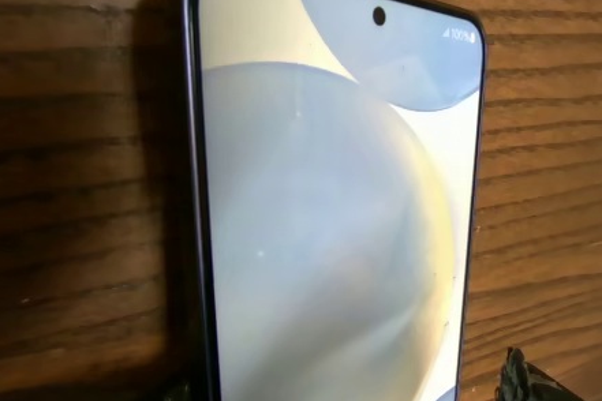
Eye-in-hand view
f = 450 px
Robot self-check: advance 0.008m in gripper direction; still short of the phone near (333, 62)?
Yep

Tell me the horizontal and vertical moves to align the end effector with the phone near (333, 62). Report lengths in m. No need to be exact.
0.00 left and 0.06 up

